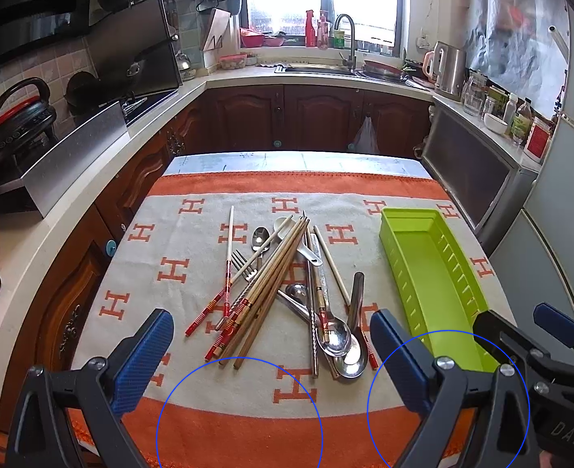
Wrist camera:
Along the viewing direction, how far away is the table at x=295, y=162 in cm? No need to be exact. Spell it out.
fifty-seven centimetres

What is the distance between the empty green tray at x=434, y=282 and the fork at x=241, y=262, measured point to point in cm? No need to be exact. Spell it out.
twenty-nine centimetres

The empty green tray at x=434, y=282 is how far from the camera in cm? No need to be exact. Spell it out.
thirty-three centimetres

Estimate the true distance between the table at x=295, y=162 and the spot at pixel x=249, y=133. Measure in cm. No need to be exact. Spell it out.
sixty-five centimetres

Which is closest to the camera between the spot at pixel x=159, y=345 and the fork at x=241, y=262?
the spot at pixel x=159, y=345

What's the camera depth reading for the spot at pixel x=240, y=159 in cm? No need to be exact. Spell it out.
fifty-eight centimetres

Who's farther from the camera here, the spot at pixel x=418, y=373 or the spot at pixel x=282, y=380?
the spot at pixel x=282, y=380

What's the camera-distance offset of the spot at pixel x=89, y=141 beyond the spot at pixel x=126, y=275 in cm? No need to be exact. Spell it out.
six centimetres

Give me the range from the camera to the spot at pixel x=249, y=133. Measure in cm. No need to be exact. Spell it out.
one hundred eleven centimetres

